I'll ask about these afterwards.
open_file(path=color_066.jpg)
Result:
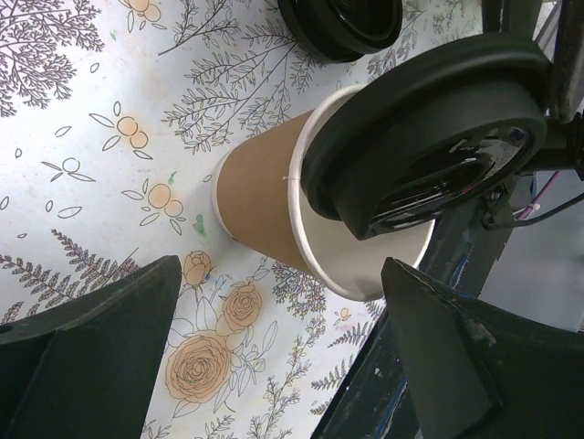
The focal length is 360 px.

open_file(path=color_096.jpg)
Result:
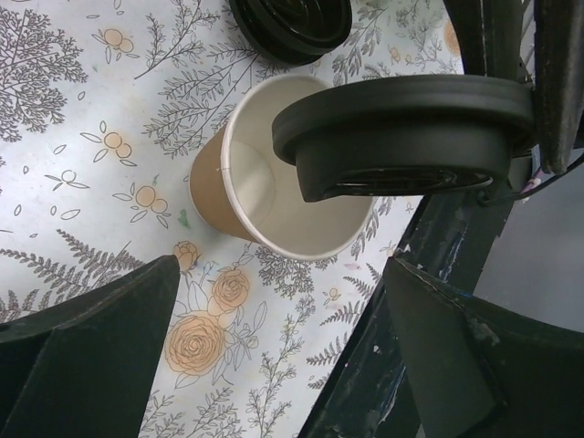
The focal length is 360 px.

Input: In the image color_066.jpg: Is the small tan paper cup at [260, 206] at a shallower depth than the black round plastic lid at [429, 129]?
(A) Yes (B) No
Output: B
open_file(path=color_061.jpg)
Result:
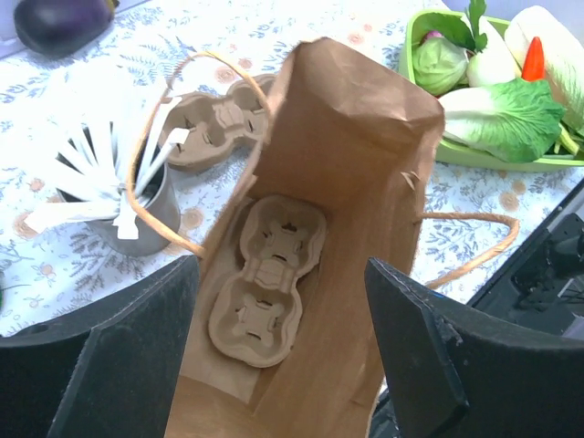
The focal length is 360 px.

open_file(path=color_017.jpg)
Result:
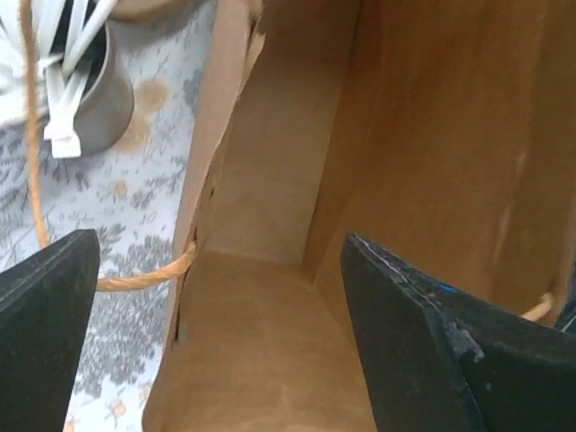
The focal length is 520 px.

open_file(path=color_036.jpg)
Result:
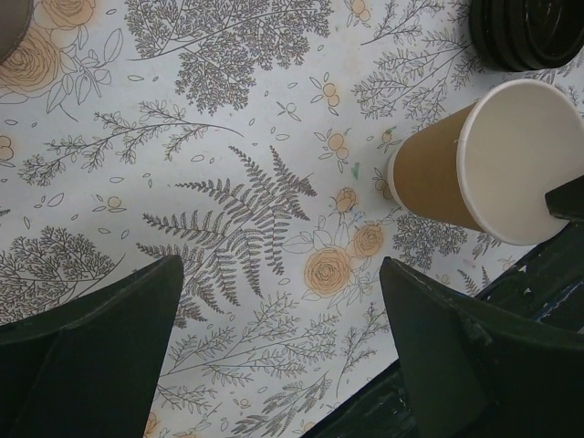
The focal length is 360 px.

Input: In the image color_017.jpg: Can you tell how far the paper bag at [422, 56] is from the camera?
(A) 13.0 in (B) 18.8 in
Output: A
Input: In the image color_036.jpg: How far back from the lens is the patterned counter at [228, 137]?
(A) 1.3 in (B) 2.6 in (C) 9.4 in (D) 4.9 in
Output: C
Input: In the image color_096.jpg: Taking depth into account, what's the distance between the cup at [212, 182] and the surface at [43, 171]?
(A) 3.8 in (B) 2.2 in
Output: A
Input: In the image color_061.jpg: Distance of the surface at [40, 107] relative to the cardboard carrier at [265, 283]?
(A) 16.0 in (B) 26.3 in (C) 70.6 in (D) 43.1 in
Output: A
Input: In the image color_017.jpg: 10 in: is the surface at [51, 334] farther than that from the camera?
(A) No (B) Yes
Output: A
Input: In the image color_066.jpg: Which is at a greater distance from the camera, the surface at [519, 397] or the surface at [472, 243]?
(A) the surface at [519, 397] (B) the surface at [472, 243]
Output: B
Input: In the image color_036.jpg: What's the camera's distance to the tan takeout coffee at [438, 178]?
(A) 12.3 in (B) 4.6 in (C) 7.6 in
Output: C
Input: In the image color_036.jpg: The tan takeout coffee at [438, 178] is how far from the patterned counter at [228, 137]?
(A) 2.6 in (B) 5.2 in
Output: B
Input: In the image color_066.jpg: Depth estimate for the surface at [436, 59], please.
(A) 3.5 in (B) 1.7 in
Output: A
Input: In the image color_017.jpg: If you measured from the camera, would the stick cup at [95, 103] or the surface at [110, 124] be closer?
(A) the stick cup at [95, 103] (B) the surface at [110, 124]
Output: A
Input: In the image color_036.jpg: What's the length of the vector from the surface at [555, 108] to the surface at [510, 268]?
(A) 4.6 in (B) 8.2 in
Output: B
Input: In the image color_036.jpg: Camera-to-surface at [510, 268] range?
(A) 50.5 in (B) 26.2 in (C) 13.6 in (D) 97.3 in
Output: C
